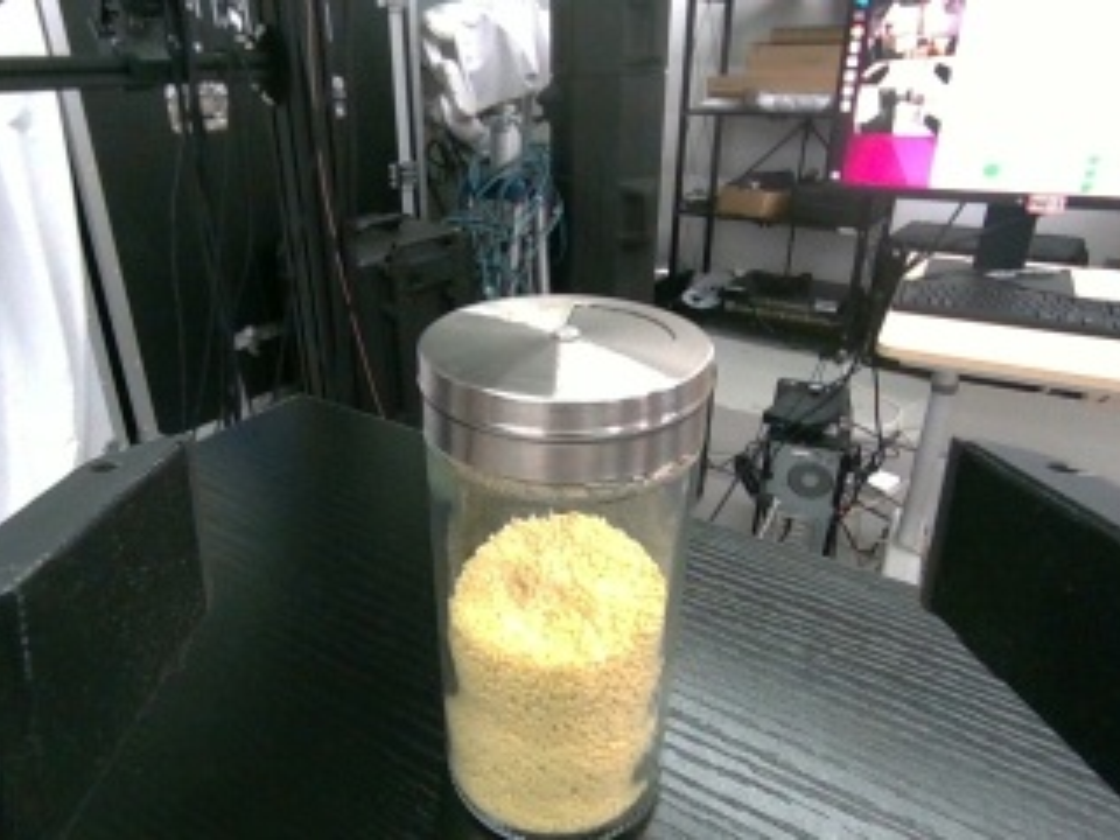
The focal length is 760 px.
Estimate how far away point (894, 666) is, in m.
0.19
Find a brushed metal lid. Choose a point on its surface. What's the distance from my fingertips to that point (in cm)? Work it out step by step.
Where the fingertips would meet: pixel (552, 462), depth ≈ 11.2 cm
Brushed metal lid: pixel (568, 376), depth ≈ 11.3 cm
Forward = object depth - fingertip depth = 11.3 - 11.2 = 0.1 cm
Right of the fingertips ≈ 0.2 cm
Down from the fingertips ≈ -1.3 cm
Straight-line distance = √(forward² + right² + down²) = √(0.1² + 0.2² + (-1.3)²) = 1.3 cm
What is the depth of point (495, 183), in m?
2.27
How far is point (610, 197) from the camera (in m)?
2.26
